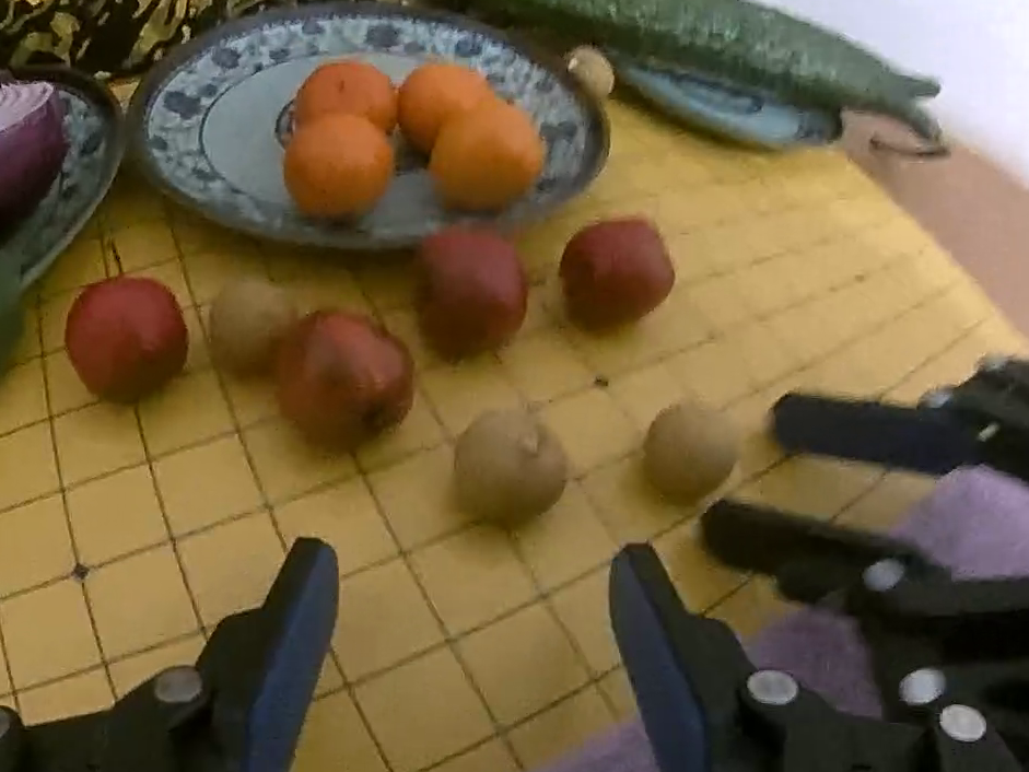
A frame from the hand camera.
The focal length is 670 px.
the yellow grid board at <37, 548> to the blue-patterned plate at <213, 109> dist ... 0.174 m
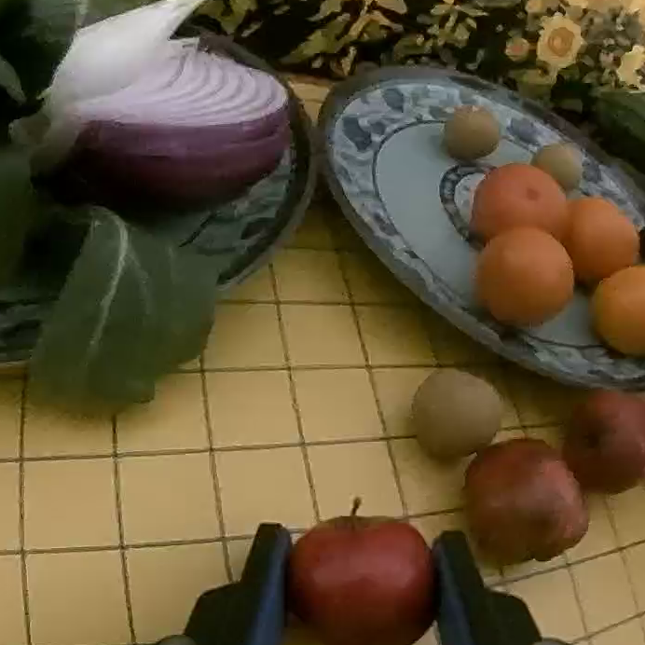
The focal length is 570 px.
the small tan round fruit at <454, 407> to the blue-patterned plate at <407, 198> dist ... 0.095 m
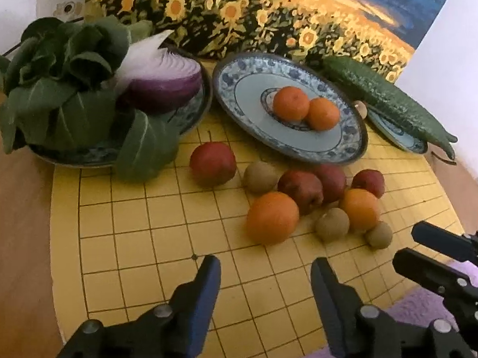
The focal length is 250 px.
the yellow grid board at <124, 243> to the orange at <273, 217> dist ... 0.091 m
